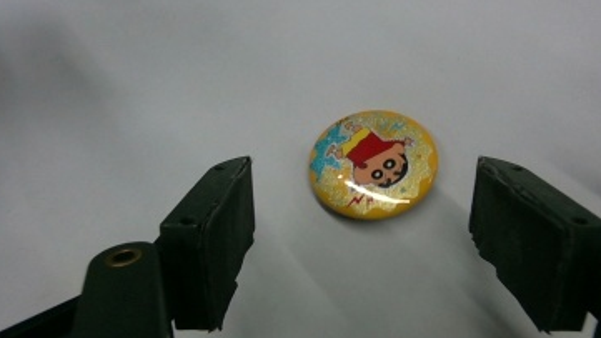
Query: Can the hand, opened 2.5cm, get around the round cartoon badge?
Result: no
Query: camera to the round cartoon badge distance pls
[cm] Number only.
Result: 12.2
